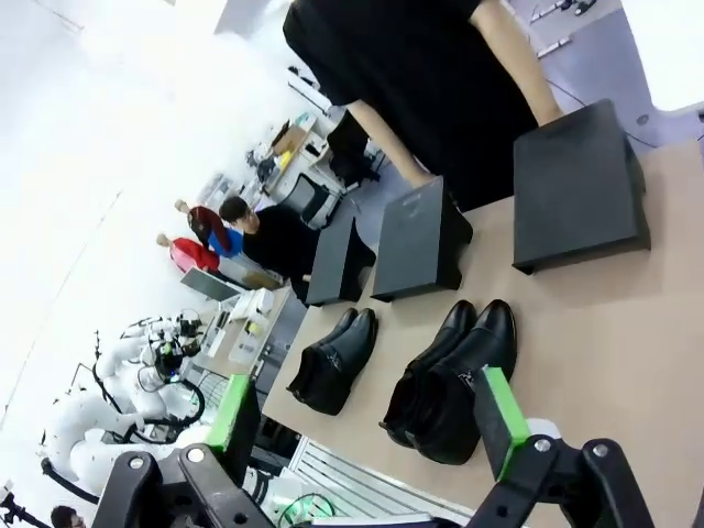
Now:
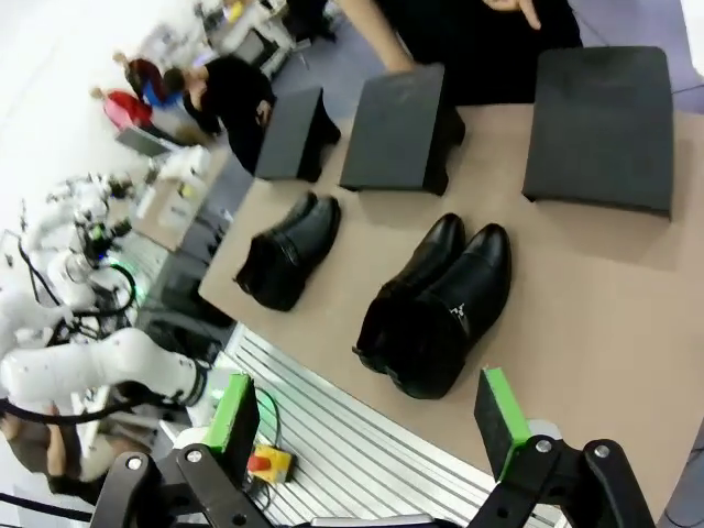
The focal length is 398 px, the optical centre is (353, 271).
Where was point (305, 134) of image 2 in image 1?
[343, 259]
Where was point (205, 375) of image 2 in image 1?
[266, 482]
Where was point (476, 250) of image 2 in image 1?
[483, 324]
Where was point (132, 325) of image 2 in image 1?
hidden
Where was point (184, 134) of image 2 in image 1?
[250, 281]
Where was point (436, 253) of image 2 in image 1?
[451, 335]
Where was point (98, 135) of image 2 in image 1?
[167, 281]
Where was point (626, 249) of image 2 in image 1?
[615, 289]
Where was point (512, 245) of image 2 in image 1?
[515, 316]
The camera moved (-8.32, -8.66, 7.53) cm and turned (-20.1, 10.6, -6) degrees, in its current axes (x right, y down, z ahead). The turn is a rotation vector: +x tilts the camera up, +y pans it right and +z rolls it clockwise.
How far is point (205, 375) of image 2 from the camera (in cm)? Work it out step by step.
In image 1: (266, 482)
Lens distortion: too large to triangulate
Depth by eye ~ 95.8 cm
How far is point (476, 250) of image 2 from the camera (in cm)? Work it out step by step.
In image 1: (483, 324)
Lens distortion: small
Without the rotation = (483, 324) rotated by (20.1, -10.6, 6) degrees = (407, 192)
Parallax in x = 407 - 476 = -69 px
Pixels from centre = 407 - 353 = 54 px
Depth = (focal length * move right - pixels from centre * move ahead) / parallax = (398 * (-8.32) - 54 * 7.53) / (-69) = (-3311.36 - 406.62) / (-69) = -3717.98 / (-69) = 53.9 cm
